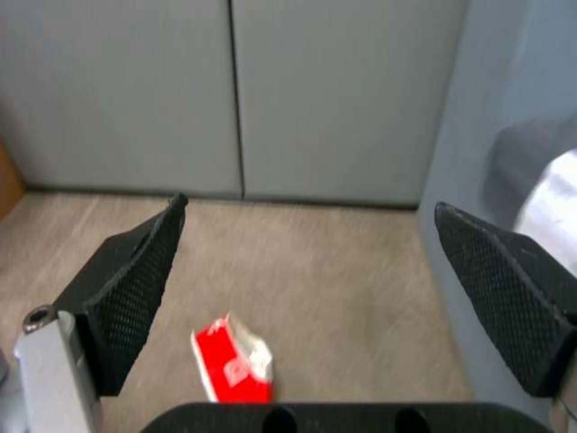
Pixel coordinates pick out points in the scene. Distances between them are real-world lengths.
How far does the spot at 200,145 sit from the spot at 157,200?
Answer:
Approx. 6.7 inches
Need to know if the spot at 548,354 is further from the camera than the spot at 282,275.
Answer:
No
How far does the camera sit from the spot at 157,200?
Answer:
Approx. 28.1 inches
